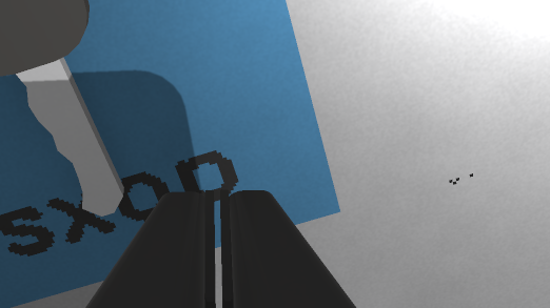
From the fingertips, the distance to the key near (20, 29) comes to 1.7 inches.
From the fingertips, the distance to the surface at (430, 184) comes to 2.1 inches.
